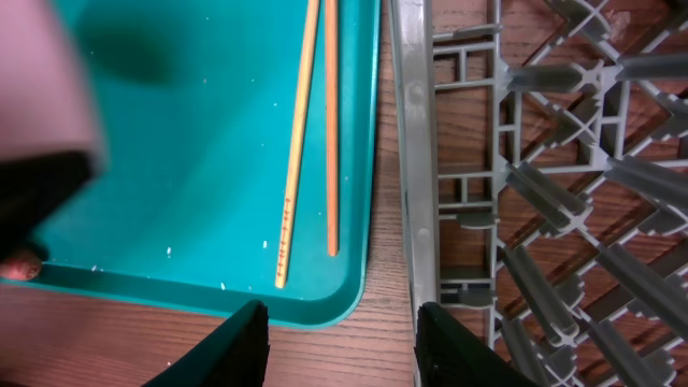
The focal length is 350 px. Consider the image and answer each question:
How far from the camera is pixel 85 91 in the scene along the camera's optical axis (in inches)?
9.99

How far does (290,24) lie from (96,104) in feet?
0.53

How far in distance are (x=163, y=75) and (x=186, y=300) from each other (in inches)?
6.78

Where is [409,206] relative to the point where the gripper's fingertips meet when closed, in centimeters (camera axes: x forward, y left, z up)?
(3.7, -2.6, 2.9)

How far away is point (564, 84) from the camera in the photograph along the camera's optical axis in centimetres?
13.4

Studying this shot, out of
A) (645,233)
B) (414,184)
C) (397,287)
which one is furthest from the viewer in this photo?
(397,287)

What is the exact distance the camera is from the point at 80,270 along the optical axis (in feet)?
1.00

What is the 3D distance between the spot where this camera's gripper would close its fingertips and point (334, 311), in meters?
0.17

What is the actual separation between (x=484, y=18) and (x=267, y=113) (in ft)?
0.47

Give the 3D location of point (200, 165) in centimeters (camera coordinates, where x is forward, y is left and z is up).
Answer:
(25.4, 10.2, 2.0)

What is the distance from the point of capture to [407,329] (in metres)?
0.27

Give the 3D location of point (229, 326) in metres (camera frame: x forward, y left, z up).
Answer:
(0.077, 0.025, -0.030)

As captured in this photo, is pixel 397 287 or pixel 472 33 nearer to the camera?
pixel 472 33

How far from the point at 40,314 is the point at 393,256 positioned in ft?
1.15

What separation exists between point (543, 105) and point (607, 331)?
14.4 centimetres

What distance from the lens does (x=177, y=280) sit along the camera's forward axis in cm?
28.9

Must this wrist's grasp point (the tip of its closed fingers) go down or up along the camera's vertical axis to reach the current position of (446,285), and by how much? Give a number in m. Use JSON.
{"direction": "down", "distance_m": 0.027}

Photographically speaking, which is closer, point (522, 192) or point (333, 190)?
point (522, 192)

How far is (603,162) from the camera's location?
191 millimetres

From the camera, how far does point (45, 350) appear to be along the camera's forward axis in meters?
0.35

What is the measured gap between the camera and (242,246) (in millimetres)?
268

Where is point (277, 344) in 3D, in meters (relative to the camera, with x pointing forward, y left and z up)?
(0.293, 0.053, -0.128)

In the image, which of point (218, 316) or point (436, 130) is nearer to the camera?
point (436, 130)

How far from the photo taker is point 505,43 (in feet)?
0.64

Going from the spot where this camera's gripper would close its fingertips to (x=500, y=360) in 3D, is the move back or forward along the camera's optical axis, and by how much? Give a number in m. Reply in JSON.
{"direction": "back", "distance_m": 0.032}

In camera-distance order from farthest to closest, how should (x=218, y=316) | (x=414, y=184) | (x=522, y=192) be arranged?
1. (x=218, y=316)
2. (x=522, y=192)
3. (x=414, y=184)

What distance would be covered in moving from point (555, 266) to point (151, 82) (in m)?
0.30
